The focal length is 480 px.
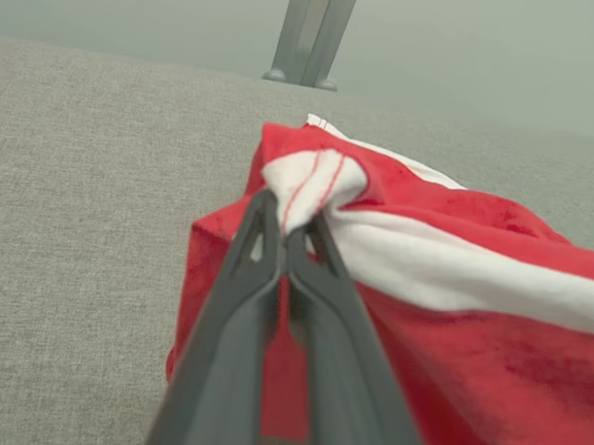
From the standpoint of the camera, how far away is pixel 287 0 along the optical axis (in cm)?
67.2

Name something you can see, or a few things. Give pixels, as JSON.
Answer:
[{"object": "leg hem", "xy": [318, 186]}]

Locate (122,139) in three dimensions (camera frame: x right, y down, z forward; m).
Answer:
(-0.117, -0.057, 0.309)

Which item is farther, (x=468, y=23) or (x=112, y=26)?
(x=468, y=23)

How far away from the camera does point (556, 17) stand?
0.788 metres

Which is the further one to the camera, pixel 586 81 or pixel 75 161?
pixel 586 81

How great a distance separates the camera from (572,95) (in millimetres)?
924

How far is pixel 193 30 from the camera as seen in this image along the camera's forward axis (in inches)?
26.39

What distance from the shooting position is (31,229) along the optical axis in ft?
0.785

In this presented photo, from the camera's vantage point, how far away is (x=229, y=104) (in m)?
0.386

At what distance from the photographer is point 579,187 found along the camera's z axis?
45.7 centimetres

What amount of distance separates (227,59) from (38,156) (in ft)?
1.619

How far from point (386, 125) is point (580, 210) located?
0.180 meters

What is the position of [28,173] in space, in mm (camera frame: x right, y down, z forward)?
(-156, -29, 265)

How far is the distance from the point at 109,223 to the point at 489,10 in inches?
28.77

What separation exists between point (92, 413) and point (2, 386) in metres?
0.038

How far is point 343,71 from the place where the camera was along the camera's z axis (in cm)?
77.4

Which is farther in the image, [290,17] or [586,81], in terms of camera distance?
[586,81]
